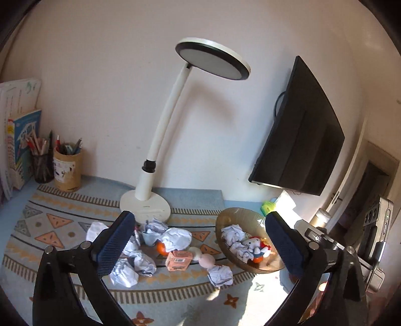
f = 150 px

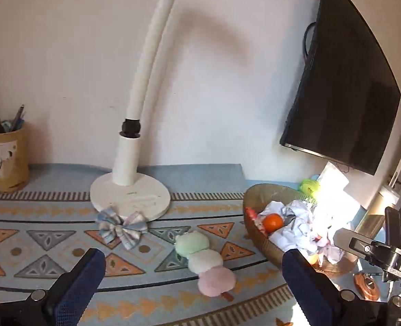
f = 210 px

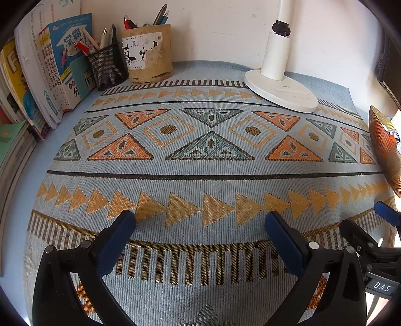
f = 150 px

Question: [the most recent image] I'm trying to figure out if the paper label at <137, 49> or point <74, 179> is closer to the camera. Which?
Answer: Point <74, 179>

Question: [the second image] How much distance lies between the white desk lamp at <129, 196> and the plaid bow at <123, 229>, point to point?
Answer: Around 9.0 cm

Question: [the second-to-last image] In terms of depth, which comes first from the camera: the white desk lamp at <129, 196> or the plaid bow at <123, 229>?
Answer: The plaid bow

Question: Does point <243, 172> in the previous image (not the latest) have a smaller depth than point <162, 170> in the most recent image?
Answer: No

